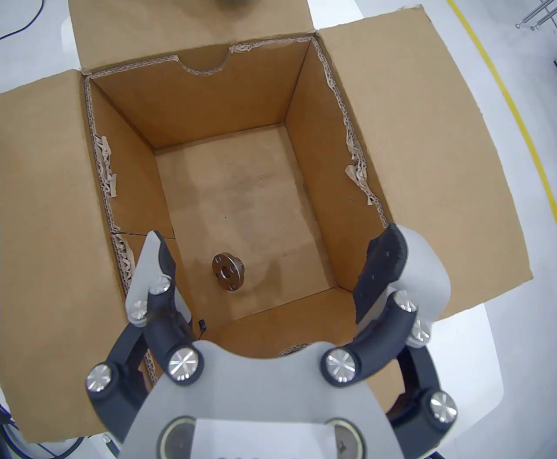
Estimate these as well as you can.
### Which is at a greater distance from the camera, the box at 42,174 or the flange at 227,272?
the flange

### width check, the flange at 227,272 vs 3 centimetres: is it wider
yep

